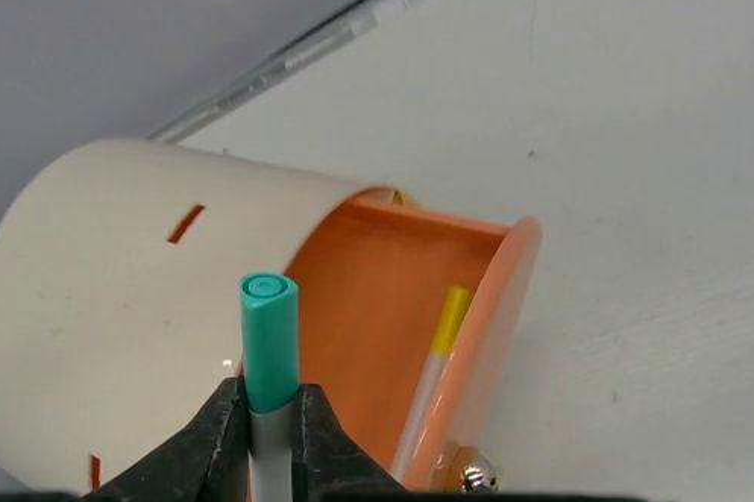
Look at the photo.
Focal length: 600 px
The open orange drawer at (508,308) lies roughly 116 mm from the fingertips.
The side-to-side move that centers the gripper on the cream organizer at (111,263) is 75 mm left.
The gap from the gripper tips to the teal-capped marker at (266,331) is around 32 mm.
